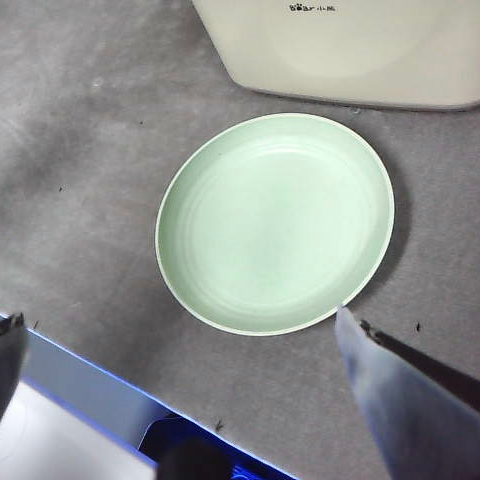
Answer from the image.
> Find how much the toaster is above or below the end effector axis, per the wrist camera.
From the hand camera's perspective, the toaster is offset from the gripper centerline by 0.081 m up.
> how much to nudge the hand left or right for the toaster
Taken left-right from the claw, the toaster is located 0.124 m to the right.
> How far is the plate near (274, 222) from where the picture was taken?
The plate has a depth from the camera of 0.383 m.
> Need the left-right offset of the plate wrt the fingertips.
The left/right displacement of the plate relative to the tool tip is 0.075 m to the right.
> how far ahead along the gripper direction is the toaster
The remaining forward travel before the fingers are even with the toaster is 0.235 m.
